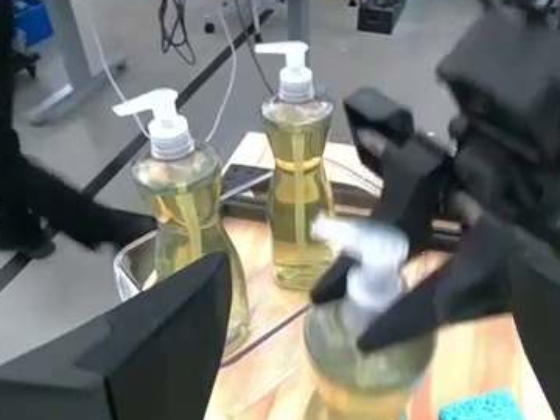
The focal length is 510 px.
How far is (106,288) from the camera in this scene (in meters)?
1.67

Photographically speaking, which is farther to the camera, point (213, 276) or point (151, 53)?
point (151, 53)

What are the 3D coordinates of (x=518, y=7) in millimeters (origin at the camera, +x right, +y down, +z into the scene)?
(92, -79, 183)

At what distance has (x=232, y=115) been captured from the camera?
8.109 feet

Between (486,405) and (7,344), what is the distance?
148.6 centimetres

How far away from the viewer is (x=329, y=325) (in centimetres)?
23.7

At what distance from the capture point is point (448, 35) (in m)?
3.14

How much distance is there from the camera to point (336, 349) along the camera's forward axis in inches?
9.10

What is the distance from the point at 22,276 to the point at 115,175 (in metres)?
0.58

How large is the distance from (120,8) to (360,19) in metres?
2.47

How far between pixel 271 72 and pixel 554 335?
9.297 feet

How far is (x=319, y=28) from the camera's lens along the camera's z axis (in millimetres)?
3264

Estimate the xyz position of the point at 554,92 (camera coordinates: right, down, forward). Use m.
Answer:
(0.099, -0.042, 0.171)

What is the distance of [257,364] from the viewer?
45.8 centimetres

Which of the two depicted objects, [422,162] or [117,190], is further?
[117,190]

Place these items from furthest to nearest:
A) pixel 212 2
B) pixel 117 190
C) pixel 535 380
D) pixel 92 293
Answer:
pixel 212 2
pixel 117 190
pixel 92 293
pixel 535 380

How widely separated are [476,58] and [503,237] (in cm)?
7.1

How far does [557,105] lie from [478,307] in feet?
0.29

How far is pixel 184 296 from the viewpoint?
8.3 cm

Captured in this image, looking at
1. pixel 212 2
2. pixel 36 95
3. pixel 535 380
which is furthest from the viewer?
pixel 212 2

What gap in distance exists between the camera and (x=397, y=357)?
224mm

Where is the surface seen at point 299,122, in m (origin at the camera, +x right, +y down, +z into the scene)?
(0.016, -0.072, 0.408)

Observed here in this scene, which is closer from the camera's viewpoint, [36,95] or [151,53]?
[36,95]
